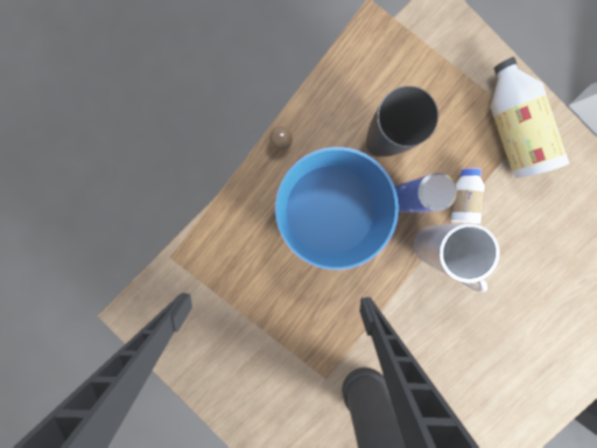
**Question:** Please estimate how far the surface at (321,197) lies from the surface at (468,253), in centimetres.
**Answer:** 27.1

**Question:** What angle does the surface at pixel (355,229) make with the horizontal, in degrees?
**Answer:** 0

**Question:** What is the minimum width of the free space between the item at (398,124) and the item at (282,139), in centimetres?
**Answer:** 13.0

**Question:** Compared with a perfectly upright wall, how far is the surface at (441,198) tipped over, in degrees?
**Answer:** 90

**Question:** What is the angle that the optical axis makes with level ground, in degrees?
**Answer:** 88

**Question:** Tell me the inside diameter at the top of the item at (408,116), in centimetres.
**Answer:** 8.1

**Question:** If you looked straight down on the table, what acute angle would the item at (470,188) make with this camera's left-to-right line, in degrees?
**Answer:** 85

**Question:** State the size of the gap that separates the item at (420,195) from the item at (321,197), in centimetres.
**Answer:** 1.6

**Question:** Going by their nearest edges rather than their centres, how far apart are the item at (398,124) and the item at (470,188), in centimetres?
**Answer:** 11.8

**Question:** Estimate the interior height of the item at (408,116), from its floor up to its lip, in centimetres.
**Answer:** 12.4

